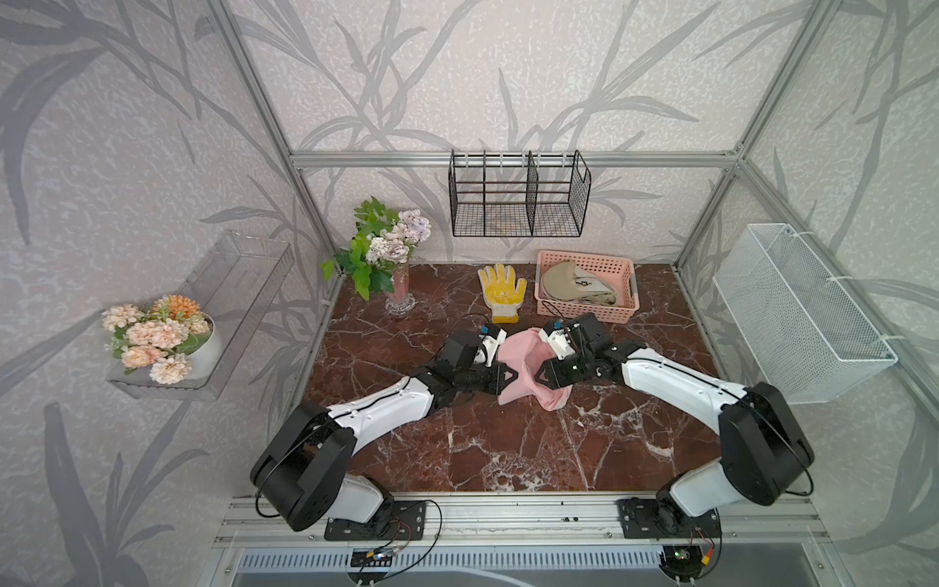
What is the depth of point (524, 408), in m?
0.91
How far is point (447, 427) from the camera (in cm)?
88.1
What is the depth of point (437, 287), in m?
1.17
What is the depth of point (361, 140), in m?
0.94
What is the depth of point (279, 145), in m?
0.91
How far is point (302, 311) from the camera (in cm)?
107.0
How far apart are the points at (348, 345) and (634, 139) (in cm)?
96.9
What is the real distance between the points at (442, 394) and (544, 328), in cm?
29.6
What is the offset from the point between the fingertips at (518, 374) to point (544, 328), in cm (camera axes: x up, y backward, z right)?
10.7, 0.9, 5.9
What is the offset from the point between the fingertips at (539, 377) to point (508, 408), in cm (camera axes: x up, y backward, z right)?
-8.8, -4.4, -7.4
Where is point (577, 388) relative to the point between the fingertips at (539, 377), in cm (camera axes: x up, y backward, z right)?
-4.8, -7.8, 10.9
